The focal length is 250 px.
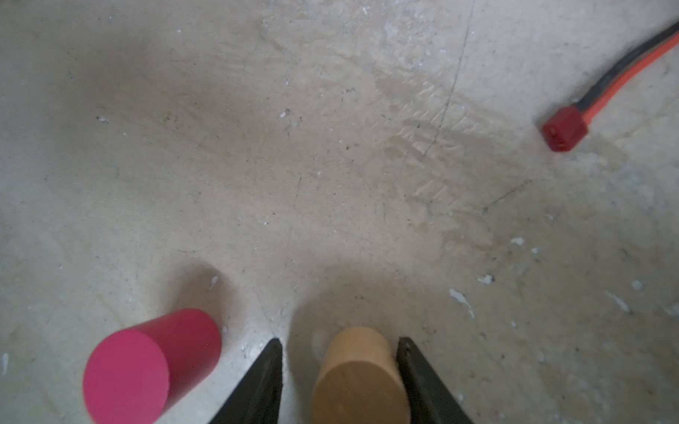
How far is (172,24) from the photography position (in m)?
0.127

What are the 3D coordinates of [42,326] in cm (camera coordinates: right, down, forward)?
(-13.7, 4.9, 11.4)

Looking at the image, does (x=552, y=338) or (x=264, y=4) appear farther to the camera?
(x=264, y=4)

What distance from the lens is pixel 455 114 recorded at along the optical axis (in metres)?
0.112

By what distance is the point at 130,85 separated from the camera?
0.410 feet

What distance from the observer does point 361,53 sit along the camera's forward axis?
118 millimetres

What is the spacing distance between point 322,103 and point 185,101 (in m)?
0.068

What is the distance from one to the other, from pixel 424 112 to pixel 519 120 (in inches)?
1.60

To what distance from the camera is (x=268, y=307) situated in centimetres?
10.8

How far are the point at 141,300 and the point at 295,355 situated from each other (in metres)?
0.073

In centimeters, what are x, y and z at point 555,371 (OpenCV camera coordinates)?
(8.4, 5.8, 9.7)

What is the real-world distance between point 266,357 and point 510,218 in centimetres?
10.7

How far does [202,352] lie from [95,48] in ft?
0.506

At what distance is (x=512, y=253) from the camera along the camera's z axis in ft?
0.339

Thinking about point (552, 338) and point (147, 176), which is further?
point (147, 176)

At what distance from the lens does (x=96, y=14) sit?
0.431 feet

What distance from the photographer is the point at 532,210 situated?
105 millimetres

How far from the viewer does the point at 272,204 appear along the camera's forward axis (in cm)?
11.3

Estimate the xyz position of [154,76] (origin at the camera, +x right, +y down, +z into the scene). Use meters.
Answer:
(-0.093, -0.064, 0.125)

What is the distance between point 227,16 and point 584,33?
6.61 inches
